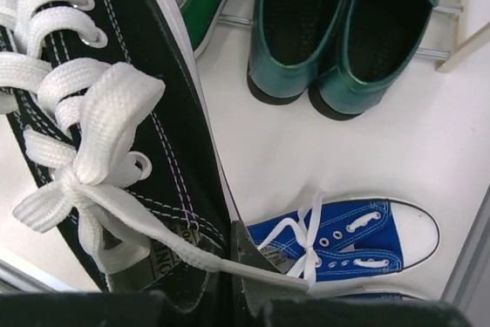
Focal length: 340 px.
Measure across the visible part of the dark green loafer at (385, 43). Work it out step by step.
Actual size ≈ 7.3 cm
Opposite edges: (342, 25), (413, 55)
Size in pixels = √((413 − 342)² + (55 − 25)²) = 77 px
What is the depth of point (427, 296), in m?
0.39
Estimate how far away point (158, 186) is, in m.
0.13
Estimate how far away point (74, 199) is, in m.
0.11
